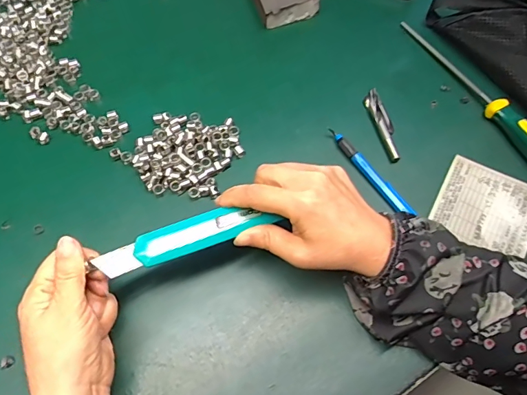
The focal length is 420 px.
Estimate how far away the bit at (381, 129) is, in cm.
43.5
